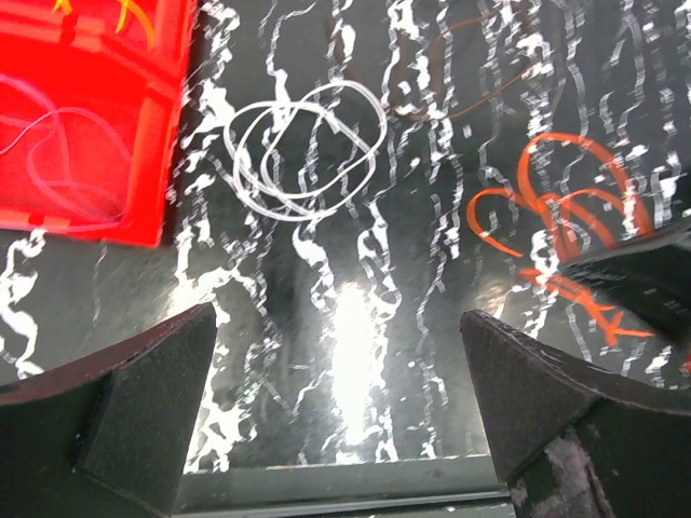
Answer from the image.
[INFO] viewer distance to the point at column 242, row 465: 33.1 cm.
[INFO] the point at column 292, row 334 distance to camera: 34.4 cm.
[INFO] lens-to-point at column 282, row 242 distance: 34.6 cm.
[INFO] camera-to-point at column 25, row 189 distance: 31.1 cm.
